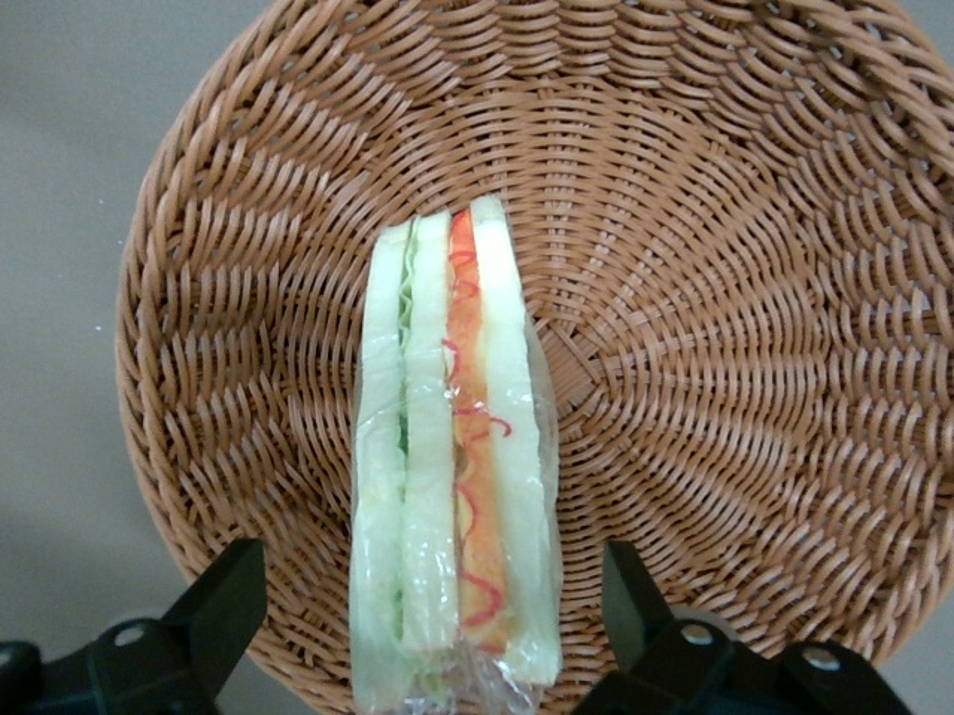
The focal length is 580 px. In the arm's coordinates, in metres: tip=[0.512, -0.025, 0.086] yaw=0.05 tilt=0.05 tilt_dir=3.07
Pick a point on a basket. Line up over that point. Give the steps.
Basket: at (720, 172)
Spot straight below the gripper: (438, 550)
Gap right in the picture ≈ 0.098 m
Gap up in the picture ≈ 0.112 m
Picture right, in the arm's axes = (cos(yaw), sin(yaw)) = (cos(0.05), sin(0.05)) = (0.999, 0.050)
Picture up, in the arm's axes = (-sin(yaw), cos(yaw)) = (-0.050, 0.999)
Move = gap right × picture right + gap up × picture up = 0.098 × (0.999, 0.050) + 0.112 × (-0.050, 0.999) = (0.092, 0.117) m
New position = tip + move = (0.512, -0.025) + (0.092, 0.117) = (0.604, 0.092) m
Distance to move = √(0.092² + 0.117²) = 0.149 m
Lined up before moving (within 0.02 m)? 0.149 ≥ 0.02, so no
